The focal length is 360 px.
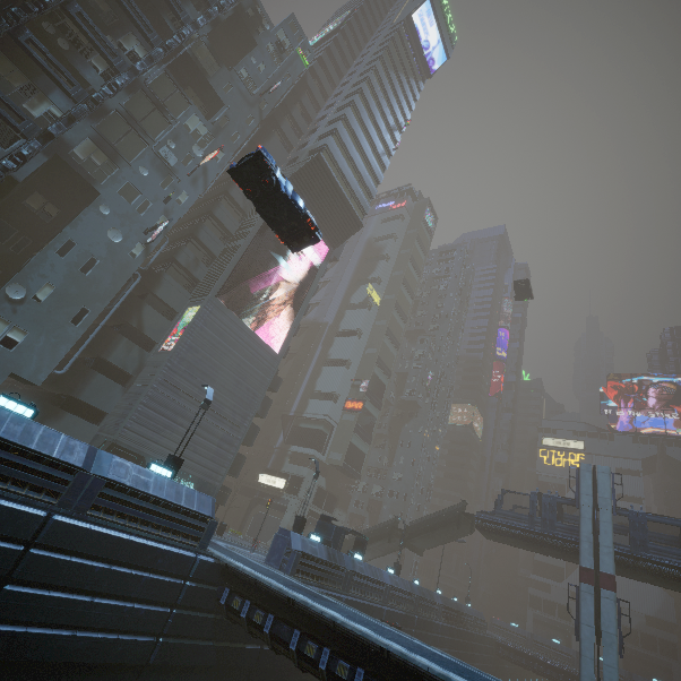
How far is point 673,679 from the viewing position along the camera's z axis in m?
63.3

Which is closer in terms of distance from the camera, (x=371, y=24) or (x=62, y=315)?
(x=62, y=315)

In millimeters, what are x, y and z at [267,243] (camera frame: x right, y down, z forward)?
(-11243, -14894, 55564)

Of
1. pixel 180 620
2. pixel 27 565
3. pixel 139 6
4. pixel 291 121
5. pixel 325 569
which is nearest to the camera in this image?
pixel 27 565

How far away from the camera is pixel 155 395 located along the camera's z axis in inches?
973

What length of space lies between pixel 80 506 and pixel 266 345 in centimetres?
2152

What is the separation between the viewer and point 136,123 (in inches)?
1020

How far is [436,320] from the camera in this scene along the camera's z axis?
8000 centimetres

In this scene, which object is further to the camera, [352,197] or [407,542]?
[352,197]

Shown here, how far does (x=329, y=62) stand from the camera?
4765cm

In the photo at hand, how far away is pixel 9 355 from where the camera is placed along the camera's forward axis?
19914mm

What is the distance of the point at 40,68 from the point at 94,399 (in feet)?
67.5

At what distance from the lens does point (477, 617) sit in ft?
145

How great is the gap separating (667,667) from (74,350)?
4056 inches

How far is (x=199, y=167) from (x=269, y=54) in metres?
17.0

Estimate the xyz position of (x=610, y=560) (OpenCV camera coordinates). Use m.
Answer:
(19.95, 16.27, 26.97)

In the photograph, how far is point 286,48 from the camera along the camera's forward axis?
39.1 meters

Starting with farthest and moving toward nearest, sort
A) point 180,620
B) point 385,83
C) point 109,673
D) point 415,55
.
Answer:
point 415,55
point 385,83
point 180,620
point 109,673

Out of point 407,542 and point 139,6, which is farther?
point 407,542

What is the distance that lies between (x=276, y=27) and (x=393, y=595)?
54.8 m

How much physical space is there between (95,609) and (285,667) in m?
11.5

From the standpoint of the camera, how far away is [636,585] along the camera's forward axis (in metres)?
72.1

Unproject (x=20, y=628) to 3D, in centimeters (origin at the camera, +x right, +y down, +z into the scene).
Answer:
(-926, 834, 1045)
